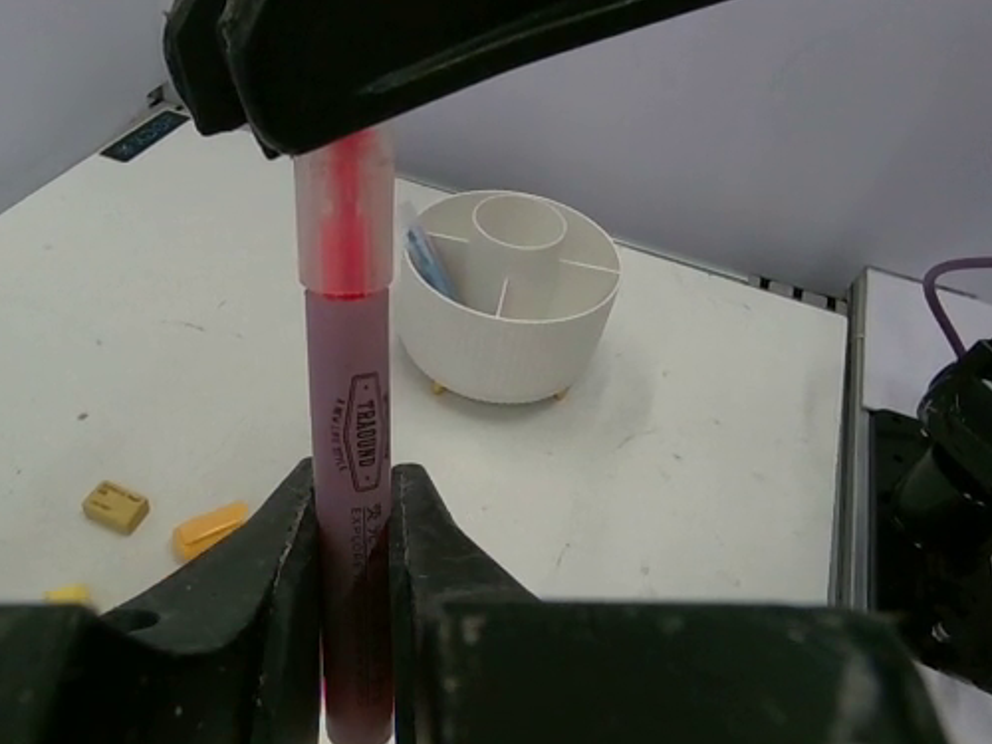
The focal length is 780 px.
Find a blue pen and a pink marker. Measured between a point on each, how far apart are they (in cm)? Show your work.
Blue pen: at (433, 268), depth: about 52.4 cm
Pink marker: at (348, 366), depth: about 10.4 cm
Offset across the image: about 8.6 cm
Depth offset = 52.4 - 10.4 = 42.0 cm
Distance = sqrt(offset across the image^2 + depth offset^2) = sqrt(8.6^2 + 42.0^2) = 42.9 cm
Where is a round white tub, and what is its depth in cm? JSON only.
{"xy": [510, 298], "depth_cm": 52.7}
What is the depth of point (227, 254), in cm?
65.8
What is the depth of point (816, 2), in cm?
58.8
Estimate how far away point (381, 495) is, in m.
0.112
